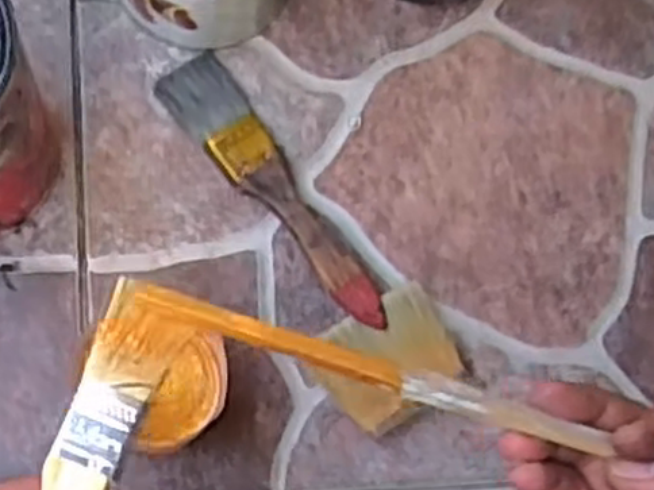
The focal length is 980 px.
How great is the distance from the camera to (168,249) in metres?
0.507

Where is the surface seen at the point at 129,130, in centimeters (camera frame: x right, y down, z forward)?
(-10.6, -6.1, 52.0)

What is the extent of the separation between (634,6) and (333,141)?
19.1 centimetres

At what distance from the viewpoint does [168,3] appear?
0.504 m

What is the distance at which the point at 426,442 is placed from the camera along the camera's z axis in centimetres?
50.5

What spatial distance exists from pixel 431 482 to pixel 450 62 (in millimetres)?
229

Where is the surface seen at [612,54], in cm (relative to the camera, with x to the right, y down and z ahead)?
(15.7, -10.4, 58.0)

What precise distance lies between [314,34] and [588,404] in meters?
0.293

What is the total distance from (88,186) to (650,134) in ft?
1.024

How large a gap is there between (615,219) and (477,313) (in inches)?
3.75

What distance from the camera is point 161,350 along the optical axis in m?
0.294

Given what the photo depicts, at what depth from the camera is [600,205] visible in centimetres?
55.5

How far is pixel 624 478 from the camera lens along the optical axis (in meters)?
0.315

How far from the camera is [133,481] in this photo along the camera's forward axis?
465 mm

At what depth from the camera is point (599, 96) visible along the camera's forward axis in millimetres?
572

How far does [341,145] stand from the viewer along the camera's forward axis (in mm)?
539

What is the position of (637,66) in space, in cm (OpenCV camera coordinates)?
(17.0, -9.8, 58.1)

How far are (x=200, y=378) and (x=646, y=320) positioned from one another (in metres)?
0.242
